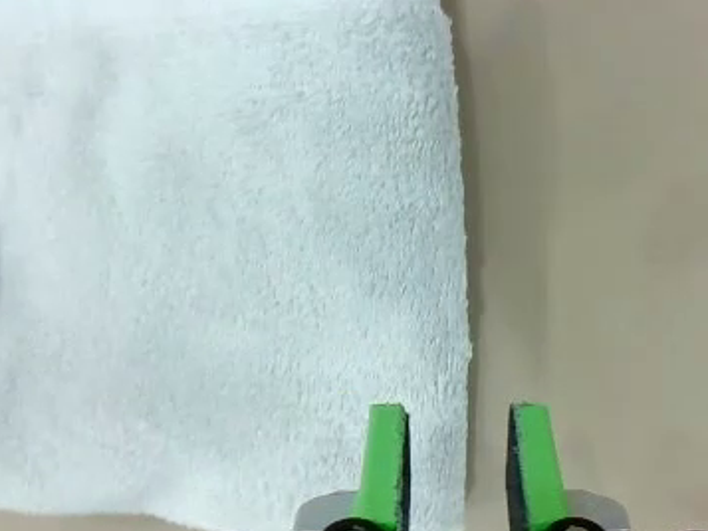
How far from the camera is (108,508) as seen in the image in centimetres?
21.3

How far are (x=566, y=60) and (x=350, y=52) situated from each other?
5.8cm

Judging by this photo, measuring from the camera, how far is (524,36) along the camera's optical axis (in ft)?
0.594

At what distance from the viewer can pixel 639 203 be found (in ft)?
0.606

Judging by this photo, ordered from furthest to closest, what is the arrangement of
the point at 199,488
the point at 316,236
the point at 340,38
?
1. the point at 199,488
2. the point at 316,236
3. the point at 340,38

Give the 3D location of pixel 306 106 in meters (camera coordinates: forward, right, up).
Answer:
(0.180, -0.013, 0.040)

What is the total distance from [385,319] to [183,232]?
0.207 ft

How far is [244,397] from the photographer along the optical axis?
0.211 metres

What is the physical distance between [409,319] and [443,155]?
0.151ft

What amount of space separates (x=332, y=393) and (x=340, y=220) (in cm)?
5.1

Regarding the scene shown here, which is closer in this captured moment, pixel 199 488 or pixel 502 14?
pixel 502 14

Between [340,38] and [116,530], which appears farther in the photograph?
[116,530]

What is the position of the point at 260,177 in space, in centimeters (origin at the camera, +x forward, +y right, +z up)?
(19.3, -2.5, 2.4)

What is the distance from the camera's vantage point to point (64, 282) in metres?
0.214

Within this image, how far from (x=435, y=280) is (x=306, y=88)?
6.1 cm

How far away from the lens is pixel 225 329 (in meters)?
0.208

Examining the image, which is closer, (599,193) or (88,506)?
(599,193)

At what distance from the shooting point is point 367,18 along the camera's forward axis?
0.167m

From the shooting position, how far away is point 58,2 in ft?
0.641

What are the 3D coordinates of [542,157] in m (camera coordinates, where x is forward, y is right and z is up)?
(0.189, 0.051, 0.029)

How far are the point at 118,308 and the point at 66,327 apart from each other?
0.020 m

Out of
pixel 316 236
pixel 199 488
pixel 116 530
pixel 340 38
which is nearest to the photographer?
pixel 340 38

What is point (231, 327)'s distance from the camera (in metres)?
0.208
